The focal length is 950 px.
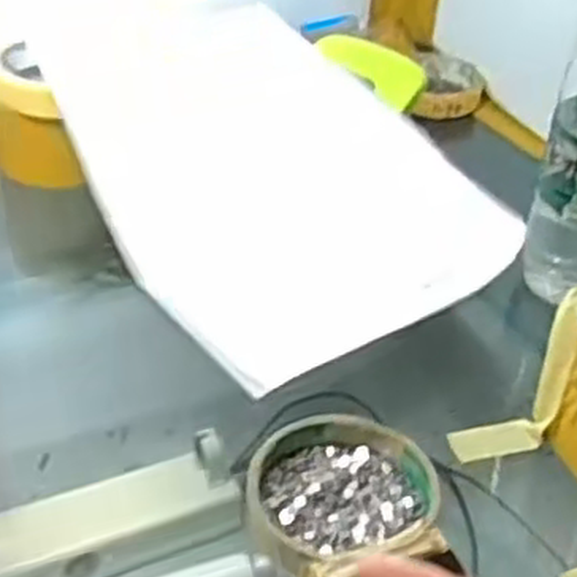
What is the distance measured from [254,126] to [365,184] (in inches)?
3.60

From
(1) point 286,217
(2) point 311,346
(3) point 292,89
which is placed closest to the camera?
(2) point 311,346

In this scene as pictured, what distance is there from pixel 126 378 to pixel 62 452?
0.233 ft

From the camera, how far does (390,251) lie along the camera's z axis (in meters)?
0.58

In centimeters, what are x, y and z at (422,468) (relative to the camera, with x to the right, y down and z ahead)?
(6.2, 8.3, 43.8)

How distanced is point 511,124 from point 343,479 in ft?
1.48

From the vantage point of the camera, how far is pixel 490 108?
808 millimetres

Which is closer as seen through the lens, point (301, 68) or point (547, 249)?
point (547, 249)

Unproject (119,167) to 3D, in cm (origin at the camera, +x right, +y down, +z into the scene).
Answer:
(-10.5, -7.5, 59.6)

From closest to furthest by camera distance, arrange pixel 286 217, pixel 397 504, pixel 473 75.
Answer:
pixel 397 504 < pixel 286 217 < pixel 473 75

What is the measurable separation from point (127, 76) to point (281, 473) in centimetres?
33.4

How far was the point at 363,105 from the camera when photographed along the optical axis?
66.1 cm

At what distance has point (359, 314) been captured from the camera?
1.831 ft

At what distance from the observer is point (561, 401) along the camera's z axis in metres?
0.46

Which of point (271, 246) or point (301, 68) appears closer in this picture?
point (271, 246)

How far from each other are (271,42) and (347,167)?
0.511 feet

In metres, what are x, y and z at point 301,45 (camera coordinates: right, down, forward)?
(0.010, -0.182, 0.712)

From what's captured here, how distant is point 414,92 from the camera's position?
0.67m

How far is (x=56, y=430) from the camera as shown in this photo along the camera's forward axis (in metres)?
0.68

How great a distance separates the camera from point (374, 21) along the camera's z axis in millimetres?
893

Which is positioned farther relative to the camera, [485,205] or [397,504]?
[485,205]

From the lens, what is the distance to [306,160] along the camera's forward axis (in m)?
0.62

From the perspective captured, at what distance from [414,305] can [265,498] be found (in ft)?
0.60
